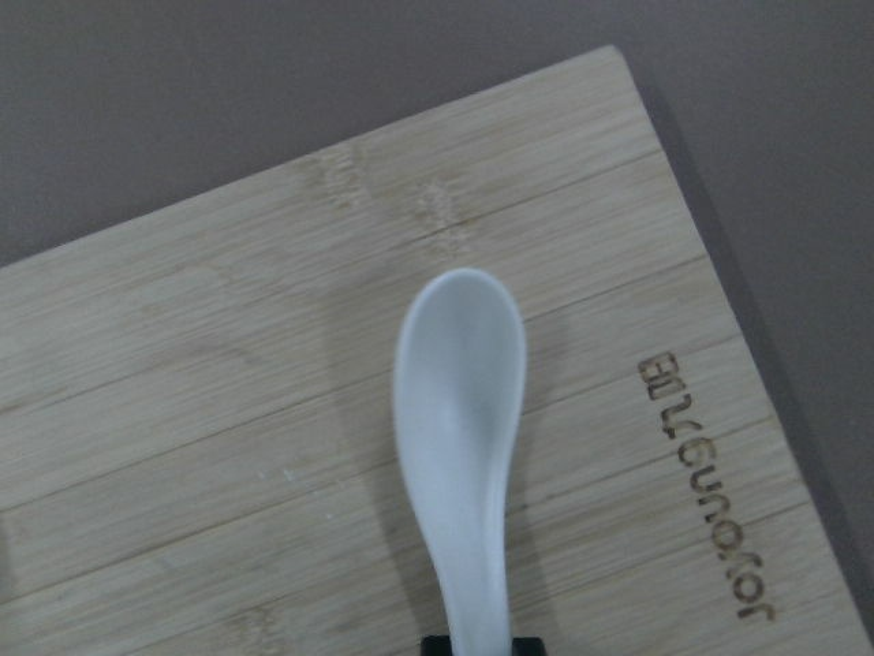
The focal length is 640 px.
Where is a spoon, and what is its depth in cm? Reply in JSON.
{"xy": [459, 358], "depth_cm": 16.1}
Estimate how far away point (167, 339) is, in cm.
16.9
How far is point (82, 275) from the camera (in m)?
0.172
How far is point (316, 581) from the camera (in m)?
0.161
